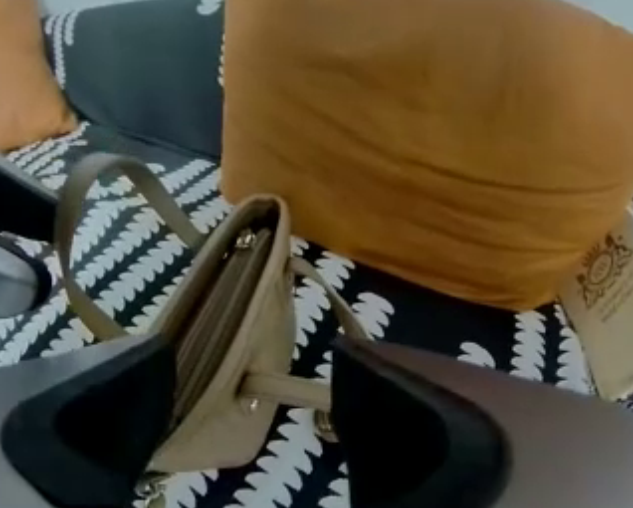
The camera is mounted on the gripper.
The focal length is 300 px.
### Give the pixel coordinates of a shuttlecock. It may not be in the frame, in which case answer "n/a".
n/a

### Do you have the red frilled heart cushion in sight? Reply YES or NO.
NO

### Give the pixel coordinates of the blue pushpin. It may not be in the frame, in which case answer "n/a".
n/a

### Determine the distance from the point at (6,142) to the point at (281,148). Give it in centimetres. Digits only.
83.4

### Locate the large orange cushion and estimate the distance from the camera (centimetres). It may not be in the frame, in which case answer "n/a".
(442,136), 27.7cm

